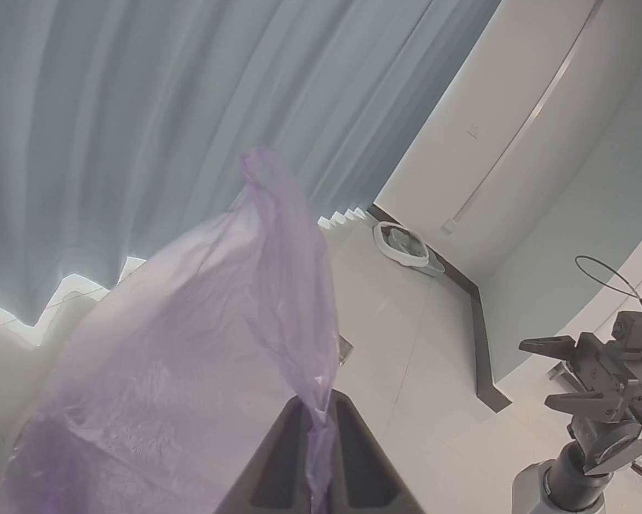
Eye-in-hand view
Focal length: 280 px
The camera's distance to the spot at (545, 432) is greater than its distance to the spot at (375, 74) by 0.2m.
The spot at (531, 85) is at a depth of 1.4m.
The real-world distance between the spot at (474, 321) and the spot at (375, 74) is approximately 1.5m.
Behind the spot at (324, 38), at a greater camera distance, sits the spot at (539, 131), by 0.9m.
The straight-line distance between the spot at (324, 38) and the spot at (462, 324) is 1.5m.
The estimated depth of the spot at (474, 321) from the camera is 1.6m.
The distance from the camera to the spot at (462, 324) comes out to 1.5m.
